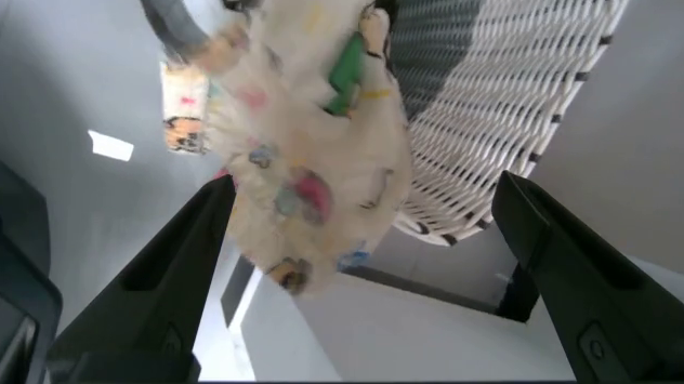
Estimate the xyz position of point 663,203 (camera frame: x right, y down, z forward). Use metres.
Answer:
(0.573, 0.021, 0.626)

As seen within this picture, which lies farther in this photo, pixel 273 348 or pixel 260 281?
pixel 260 281

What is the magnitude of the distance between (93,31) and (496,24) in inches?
20.34

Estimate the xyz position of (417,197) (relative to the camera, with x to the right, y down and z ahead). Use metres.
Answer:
(0.064, 0.004, 0.305)

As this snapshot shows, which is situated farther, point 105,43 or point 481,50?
point 105,43

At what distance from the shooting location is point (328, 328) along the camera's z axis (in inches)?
17.06

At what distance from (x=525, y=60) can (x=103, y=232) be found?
2.044 feet

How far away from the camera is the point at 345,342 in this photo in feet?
1.381

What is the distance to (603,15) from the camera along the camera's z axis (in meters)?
0.262

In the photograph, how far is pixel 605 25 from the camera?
0.260m

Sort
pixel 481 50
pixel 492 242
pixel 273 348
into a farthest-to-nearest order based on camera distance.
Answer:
pixel 492 242, pixel 273 348, pixel 481 50

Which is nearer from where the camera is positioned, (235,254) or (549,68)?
(549,68)

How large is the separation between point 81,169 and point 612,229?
926 mm

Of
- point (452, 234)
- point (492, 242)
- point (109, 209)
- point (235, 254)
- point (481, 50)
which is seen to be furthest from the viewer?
point (492, 242)

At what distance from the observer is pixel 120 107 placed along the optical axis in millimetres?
517

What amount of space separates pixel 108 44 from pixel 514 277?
3.498 ft

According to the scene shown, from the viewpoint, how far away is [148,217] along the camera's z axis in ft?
1.887

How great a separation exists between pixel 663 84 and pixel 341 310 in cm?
74.5

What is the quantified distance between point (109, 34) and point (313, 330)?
0.490 metres

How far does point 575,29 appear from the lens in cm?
27.7

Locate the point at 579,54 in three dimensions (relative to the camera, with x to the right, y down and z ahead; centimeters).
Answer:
(18.2, -10.6, 27.0)

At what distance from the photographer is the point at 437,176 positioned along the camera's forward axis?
31.4 cm

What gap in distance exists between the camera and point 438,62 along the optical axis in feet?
1.282
